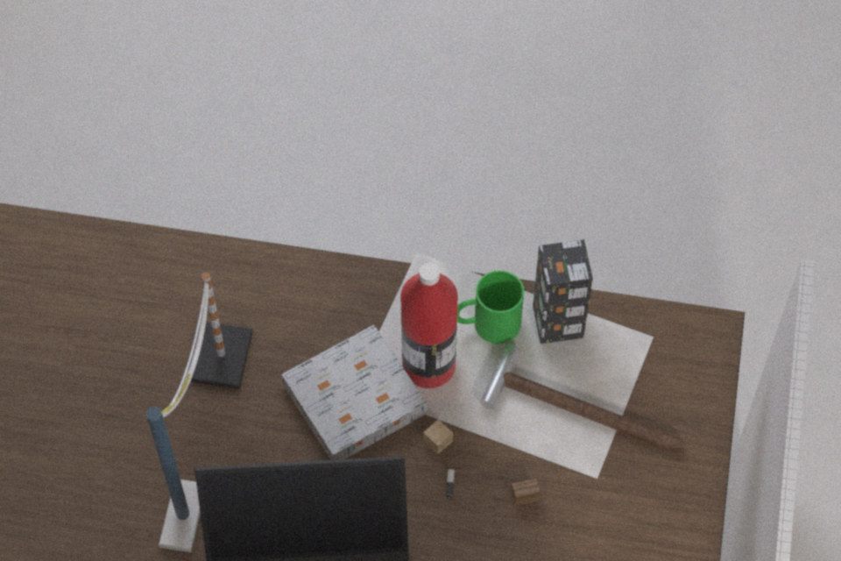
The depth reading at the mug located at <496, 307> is 10.6 ft.
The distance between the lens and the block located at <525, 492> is 10.0 ft.
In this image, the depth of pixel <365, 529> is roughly 9.8 ft.
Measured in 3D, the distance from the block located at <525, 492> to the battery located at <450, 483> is 0.4 ft.
